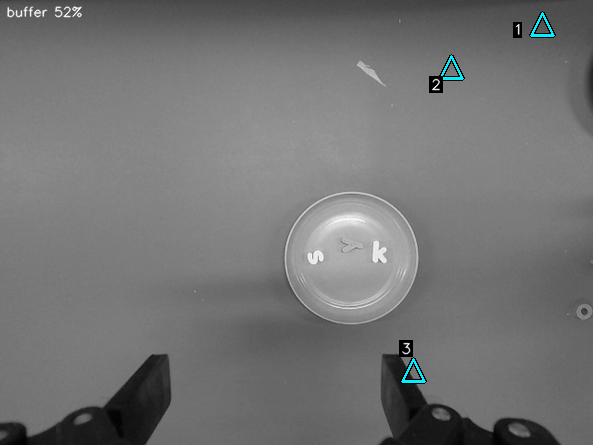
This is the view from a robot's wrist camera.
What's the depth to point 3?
Looks like 56.3 cm.
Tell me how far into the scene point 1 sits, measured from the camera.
Around 53.6 cm.
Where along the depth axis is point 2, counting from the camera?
Depth: 53.9 cm.
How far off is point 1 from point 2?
approx 14.9 cm
